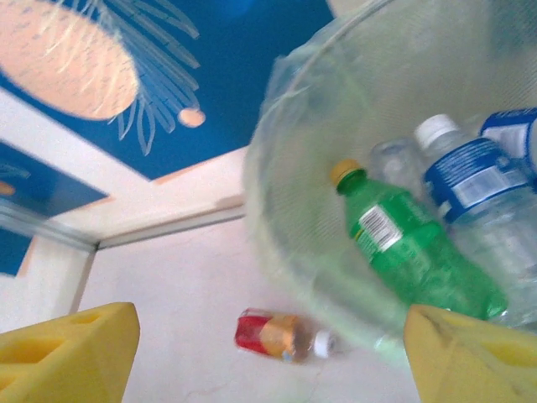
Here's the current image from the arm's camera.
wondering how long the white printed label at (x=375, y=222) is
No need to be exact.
30 millimeters
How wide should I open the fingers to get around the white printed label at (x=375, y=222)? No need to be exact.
19 millimeters
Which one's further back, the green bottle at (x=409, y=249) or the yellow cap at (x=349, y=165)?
The yellow cap
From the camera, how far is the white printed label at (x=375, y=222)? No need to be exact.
247 millimeters
